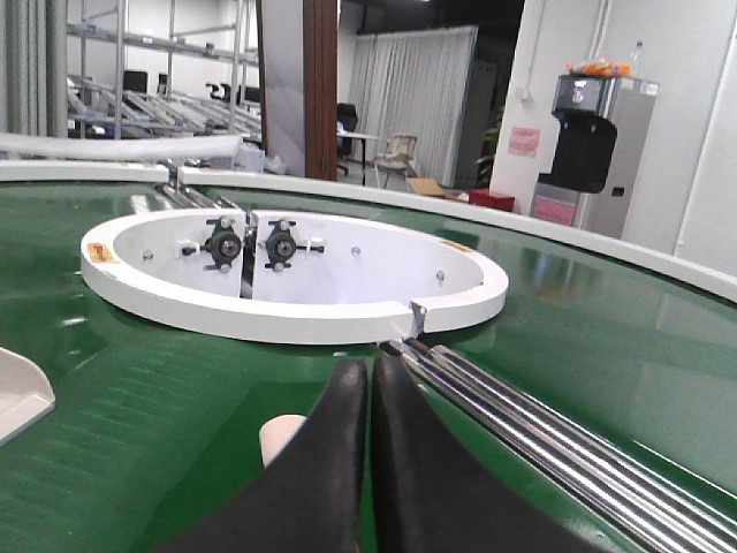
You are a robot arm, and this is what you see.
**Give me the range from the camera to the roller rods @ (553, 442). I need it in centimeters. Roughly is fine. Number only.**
51

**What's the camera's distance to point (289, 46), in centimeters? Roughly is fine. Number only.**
205

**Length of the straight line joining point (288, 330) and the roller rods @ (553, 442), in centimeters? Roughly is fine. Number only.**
29

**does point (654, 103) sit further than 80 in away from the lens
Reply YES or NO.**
YES.

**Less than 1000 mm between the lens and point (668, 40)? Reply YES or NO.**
NO.

